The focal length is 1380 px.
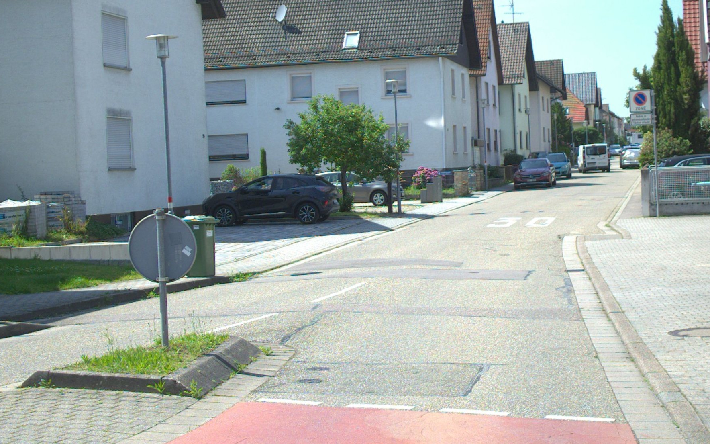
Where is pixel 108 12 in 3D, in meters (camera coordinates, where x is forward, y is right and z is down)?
(37.20, -6.67, -5.61)

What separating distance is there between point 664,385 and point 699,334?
324cm

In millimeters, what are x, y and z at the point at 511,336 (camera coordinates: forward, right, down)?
(14459, 1640, 1195)

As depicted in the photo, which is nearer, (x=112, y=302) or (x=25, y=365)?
(x=25, y=365)

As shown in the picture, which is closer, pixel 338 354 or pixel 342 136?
pixel 338 354

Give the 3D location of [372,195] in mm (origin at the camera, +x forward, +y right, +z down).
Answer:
(53916, 705, -1024)

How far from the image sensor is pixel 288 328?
15.1 meters

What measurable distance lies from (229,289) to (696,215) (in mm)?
18922

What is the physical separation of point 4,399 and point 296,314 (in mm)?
6389

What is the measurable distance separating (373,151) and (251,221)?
4.63 m

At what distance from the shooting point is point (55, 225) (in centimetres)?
3356

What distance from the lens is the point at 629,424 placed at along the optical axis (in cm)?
940

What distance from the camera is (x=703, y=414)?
965 centimetres

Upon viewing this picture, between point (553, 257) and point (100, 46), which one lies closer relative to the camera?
point (553, 257)

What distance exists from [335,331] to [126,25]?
2540 centimetres

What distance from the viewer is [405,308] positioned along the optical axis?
56.0 ft

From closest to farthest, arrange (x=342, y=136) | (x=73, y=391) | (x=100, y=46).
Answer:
(x=73, y=391), (x=100, y=46), (x=342, y=136)

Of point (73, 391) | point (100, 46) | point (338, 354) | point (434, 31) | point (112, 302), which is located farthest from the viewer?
point (434, 31)

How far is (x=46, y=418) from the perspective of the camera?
9.58 metres

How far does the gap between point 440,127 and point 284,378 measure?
56.3 meters

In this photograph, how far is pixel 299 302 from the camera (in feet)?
61.0

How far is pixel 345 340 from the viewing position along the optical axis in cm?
1404

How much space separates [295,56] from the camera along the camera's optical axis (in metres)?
69.1
